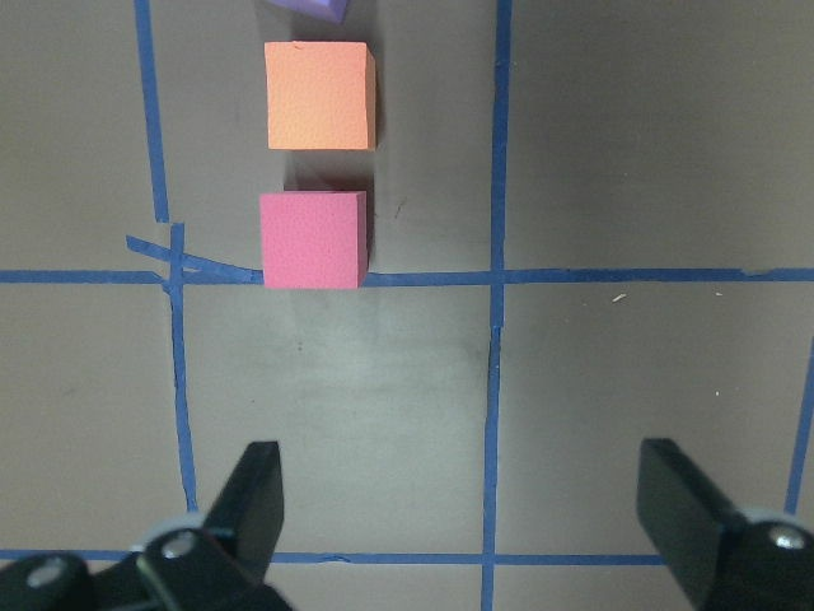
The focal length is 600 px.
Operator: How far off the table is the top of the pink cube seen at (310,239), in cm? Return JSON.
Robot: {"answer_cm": 5.8}
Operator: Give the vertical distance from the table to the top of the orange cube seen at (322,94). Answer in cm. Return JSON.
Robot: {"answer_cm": 6.3}
